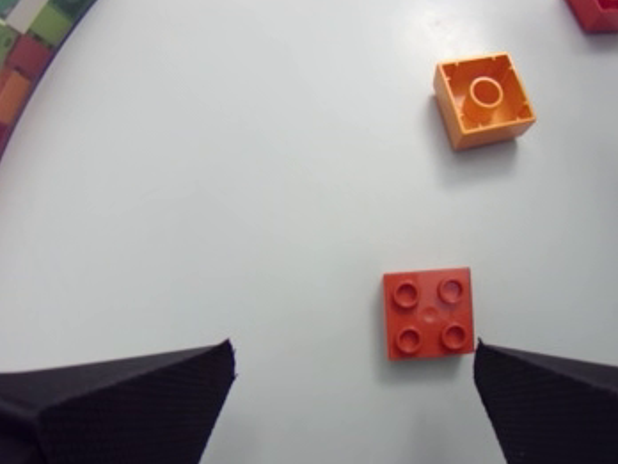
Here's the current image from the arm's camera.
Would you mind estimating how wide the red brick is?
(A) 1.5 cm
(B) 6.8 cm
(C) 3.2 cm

C

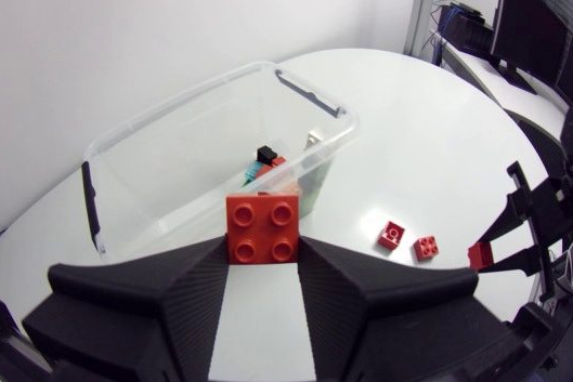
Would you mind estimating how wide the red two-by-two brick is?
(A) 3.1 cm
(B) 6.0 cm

A

